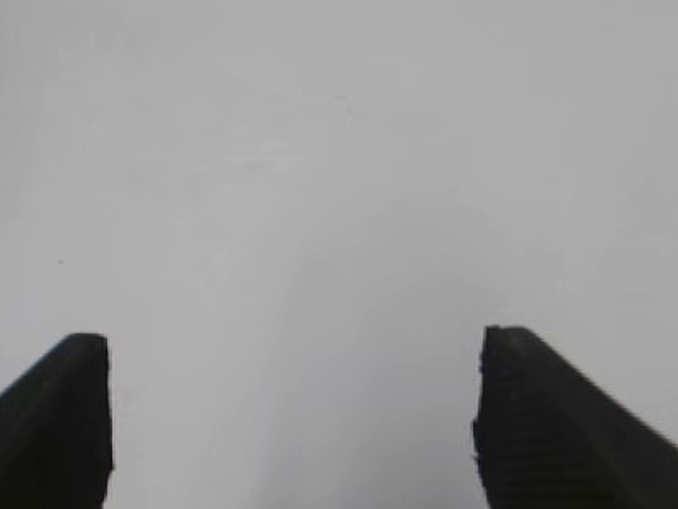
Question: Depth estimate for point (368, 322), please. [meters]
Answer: roughly 0.393 m

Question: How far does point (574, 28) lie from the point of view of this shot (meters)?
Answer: roughly 0.529 m

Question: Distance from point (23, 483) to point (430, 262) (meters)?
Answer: roughly 0.341 m

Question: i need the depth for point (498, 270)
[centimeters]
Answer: roughly 41.6 cm

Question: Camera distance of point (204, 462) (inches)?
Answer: roughly 13.7 in

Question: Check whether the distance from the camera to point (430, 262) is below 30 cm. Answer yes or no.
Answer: no

